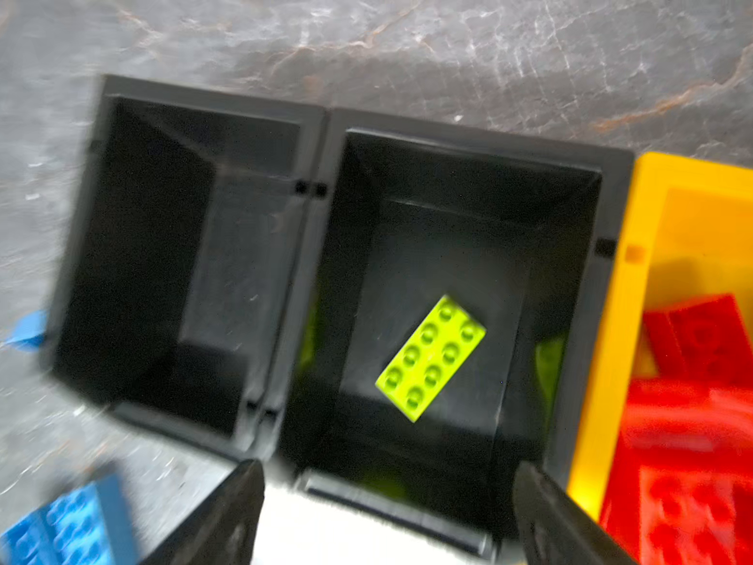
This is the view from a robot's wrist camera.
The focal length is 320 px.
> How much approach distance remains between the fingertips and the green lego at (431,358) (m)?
approx. 0.088 m
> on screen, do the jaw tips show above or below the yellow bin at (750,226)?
below
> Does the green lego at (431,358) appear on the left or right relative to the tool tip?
right
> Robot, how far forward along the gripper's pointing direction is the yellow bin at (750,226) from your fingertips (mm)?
approx. 61 mm
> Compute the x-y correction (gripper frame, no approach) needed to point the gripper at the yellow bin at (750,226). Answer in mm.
143 mm right, then 51 mm up
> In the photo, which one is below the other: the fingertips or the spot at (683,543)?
the spot at (683,543)
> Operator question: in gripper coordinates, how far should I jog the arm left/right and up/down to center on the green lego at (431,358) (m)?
0.025 m right, then 0.029 m down
